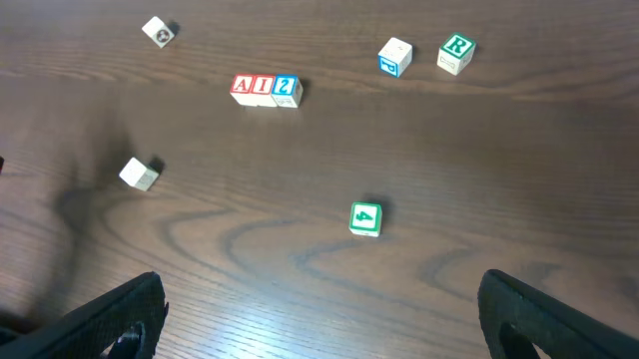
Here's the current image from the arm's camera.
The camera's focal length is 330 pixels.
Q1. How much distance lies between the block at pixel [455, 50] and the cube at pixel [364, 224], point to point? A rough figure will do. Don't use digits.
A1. Nine inches.

